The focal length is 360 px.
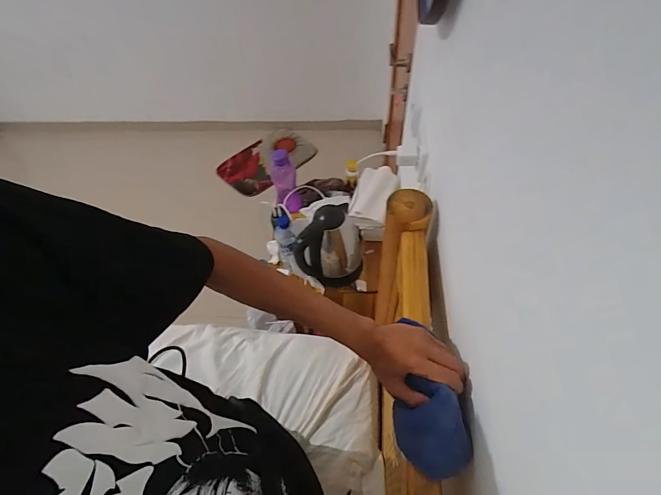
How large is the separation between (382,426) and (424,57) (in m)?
0.829

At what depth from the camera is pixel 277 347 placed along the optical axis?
3.277ft

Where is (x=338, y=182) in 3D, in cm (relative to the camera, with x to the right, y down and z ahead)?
(2.9, -22.5, 125.4)

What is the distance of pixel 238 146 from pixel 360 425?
7.367 feet

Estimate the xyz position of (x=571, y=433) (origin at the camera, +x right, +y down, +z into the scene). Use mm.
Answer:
(314, 243, 471)

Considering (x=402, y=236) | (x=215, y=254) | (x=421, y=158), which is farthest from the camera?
(x=421, y=158)

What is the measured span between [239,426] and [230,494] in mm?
86

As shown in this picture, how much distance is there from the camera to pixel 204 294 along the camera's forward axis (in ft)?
5.135

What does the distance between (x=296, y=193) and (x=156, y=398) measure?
1009mm

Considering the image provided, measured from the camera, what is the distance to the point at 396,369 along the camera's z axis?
1.394 ft

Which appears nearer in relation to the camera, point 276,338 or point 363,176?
point 276,338

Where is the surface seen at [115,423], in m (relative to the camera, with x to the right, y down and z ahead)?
(-0.154, 0.127, 0.259)

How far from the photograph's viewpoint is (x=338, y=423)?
0.894 metres

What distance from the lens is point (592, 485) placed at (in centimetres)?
43.8

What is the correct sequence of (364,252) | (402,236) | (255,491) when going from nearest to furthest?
(255,491) < (402,236) < (364,252)

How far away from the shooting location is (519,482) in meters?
0.475

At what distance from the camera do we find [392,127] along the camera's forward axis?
77.24 inches

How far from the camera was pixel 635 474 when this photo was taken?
0.422 meters

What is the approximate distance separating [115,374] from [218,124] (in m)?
2.583

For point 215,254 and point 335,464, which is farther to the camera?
point 335,464

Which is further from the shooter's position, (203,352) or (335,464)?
(203,352)

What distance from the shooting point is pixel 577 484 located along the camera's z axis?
0.445 meters

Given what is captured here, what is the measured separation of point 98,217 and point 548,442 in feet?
1.961
